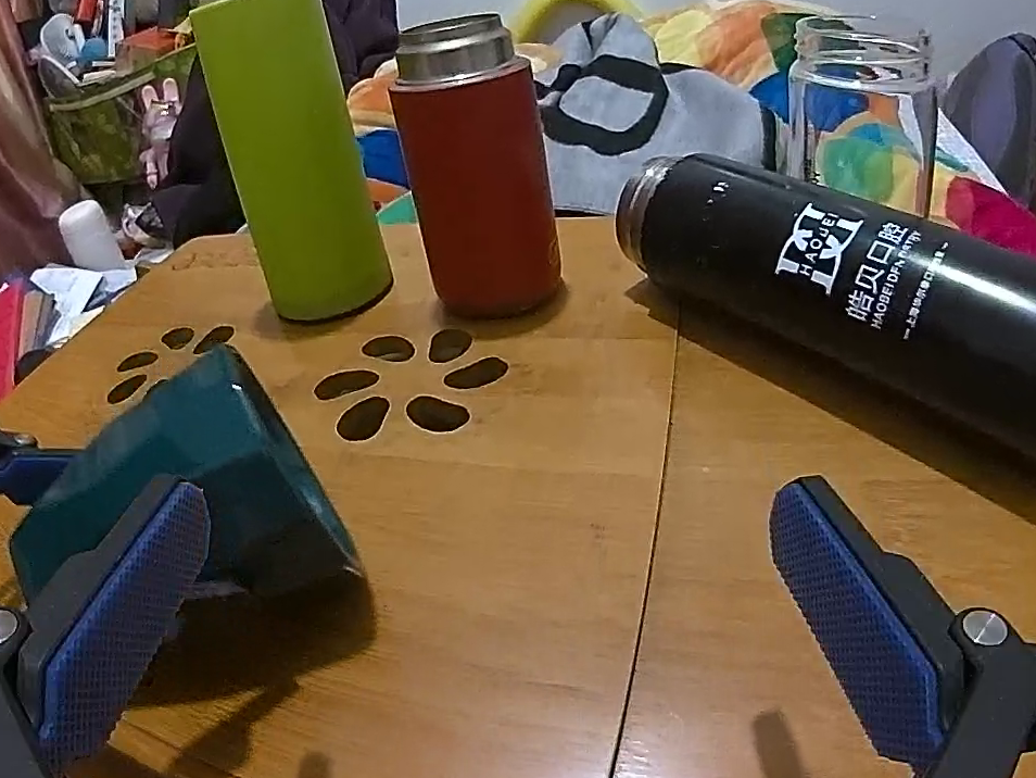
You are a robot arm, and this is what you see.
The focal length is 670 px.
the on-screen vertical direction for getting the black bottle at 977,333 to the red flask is up
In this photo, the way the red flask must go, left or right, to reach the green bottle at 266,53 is left.
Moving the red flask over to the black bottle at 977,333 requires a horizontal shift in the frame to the right.
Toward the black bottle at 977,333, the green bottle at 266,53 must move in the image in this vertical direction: down.
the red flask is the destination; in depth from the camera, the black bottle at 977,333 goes farther
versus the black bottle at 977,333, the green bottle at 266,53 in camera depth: farther
